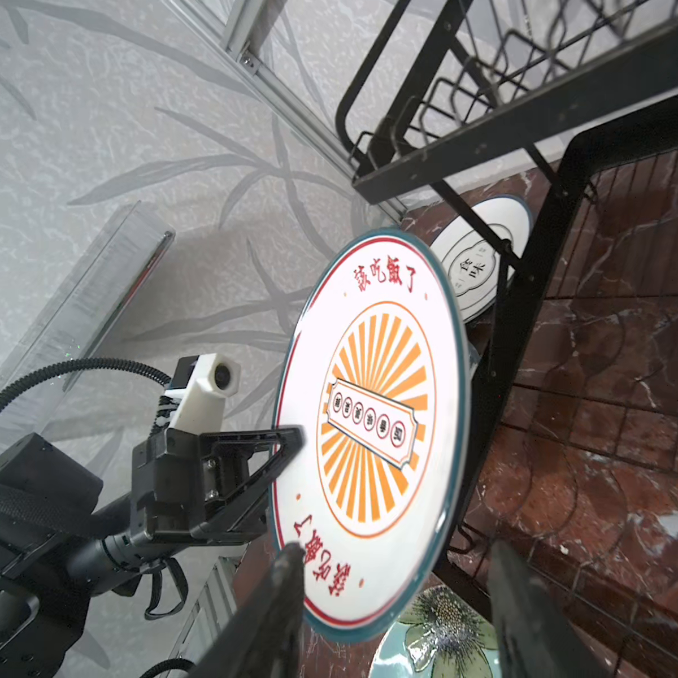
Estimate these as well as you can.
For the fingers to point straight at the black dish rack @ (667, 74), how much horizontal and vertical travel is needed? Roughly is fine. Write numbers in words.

right eight centimetres and up ten centimetres

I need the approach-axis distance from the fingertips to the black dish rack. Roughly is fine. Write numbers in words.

seven centimetres

